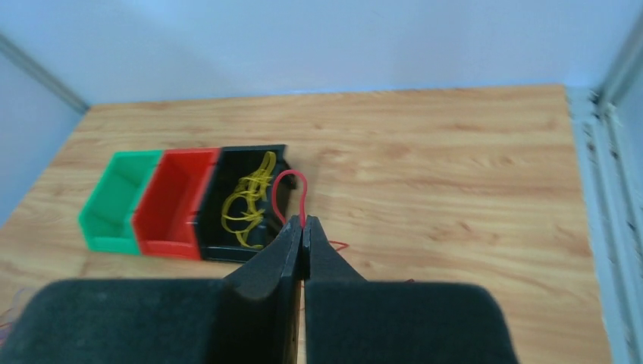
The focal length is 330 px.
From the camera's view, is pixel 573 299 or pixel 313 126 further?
pixel 313 126

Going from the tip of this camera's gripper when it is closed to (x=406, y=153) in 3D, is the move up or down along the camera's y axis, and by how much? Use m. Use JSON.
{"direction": "up", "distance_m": 0.063}

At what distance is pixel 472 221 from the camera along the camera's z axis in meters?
0.440

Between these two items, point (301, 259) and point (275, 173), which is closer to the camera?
point (301, 259)

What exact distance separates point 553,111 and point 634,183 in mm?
141

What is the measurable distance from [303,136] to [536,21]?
39.4cm

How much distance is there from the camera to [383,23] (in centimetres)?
50.6

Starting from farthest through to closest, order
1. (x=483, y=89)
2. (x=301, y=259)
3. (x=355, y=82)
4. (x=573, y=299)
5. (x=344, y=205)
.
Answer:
1. (x=355, y=82)
2. (x=483, y=89)
3. (x=344, y=205)
4. (x=573, y=299)
5. (x=301, y=259)

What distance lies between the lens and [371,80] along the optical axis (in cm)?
60.8

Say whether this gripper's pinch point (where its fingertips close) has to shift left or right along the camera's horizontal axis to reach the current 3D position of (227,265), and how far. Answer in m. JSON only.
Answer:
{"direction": "left", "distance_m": 0.137}

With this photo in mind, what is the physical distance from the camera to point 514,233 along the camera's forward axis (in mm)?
417

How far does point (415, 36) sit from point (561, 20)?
19.3 cm

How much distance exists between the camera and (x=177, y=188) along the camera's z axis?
60.0 cm

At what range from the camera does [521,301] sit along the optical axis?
14.79 inches

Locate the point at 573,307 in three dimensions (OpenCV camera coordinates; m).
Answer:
(0.283, 0.141, 0.358)

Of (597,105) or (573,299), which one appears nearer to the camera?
(573,299)

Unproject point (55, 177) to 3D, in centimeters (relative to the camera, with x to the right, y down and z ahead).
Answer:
(-63.3, -0.7, 77.7)

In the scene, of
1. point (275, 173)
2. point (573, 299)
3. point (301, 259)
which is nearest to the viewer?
point (301, 259)

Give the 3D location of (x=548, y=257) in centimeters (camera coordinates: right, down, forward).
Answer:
(27.9, 9.4, 39.1)

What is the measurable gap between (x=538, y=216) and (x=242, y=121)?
0.548 metres

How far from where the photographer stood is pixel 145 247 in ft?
1.729

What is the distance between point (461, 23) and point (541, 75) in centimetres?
16.3

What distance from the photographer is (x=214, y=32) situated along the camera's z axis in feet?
1.962

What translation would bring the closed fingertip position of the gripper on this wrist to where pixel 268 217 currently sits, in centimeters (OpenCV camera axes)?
(-6.3, 3.1, 29.9)

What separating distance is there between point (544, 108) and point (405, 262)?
1.072 ft

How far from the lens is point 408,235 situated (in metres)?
0.456

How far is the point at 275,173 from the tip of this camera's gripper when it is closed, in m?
0.336
